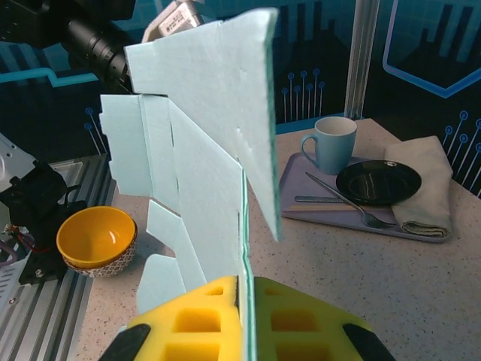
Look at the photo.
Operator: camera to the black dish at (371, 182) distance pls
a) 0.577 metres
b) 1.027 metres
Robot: a
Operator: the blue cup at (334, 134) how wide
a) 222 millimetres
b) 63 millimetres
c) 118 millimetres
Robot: c
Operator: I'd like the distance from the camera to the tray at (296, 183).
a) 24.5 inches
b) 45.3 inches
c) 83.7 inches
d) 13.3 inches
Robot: a
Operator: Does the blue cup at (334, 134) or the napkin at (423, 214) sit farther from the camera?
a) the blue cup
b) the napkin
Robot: a
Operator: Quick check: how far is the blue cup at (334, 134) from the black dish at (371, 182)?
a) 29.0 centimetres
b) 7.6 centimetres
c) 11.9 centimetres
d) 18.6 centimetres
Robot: c
